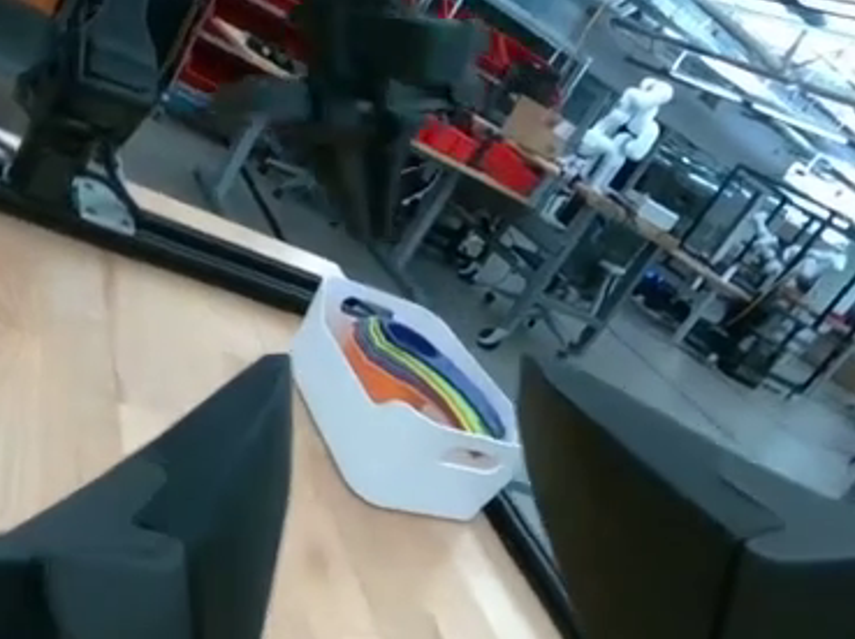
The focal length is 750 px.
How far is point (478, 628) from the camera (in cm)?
45.2
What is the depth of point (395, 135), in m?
0.445
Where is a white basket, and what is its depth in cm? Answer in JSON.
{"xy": [427, 468], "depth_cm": 49.9}
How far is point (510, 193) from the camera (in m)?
3.748
